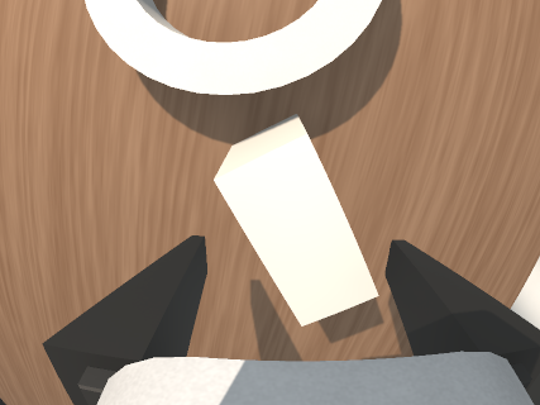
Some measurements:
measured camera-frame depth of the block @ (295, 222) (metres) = 0.108
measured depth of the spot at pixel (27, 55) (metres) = 0.129
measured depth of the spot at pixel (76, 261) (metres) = 0.171
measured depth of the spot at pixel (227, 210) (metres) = 0.159
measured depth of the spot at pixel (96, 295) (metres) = 0.180
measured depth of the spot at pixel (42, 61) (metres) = 0.131
